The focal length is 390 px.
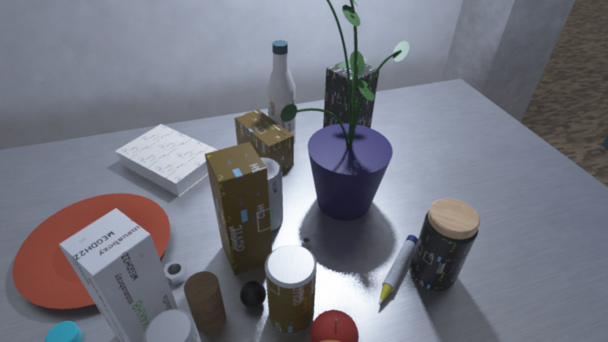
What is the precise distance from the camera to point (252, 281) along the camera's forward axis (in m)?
0.565

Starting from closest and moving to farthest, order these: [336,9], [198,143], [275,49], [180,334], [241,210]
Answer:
[180,334], [241,210], [275,49], [198,143], [336,9]

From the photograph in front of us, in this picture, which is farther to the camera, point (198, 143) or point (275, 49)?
point (198, 143)

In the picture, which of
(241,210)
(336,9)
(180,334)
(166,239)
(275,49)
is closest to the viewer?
(180,334)

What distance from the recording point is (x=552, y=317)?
56.7cm

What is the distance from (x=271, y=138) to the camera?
76.8 centimetres

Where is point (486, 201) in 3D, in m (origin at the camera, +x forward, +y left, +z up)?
(0.750, -0.355, -0.060)

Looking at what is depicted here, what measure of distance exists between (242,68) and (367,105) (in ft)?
1.312

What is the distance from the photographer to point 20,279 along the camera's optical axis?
1.921ft

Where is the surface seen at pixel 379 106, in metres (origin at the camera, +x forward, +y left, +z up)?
(1.015, -0.199, 0.169)

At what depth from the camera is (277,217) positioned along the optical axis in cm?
67.0

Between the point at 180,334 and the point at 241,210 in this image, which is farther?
the point at 241,210

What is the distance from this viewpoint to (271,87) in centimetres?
78.4

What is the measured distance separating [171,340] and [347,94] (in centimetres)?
51.0

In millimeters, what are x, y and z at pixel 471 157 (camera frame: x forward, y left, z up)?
(855, -372, 29)

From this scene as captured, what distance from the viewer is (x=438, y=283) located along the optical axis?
22.80 inches

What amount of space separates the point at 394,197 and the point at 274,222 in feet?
0.811

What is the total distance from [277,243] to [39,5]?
27.21 inches

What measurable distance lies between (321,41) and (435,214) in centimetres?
66.2

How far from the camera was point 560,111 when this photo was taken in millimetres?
2267

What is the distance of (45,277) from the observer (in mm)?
597

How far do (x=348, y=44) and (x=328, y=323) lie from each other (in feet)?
2.613
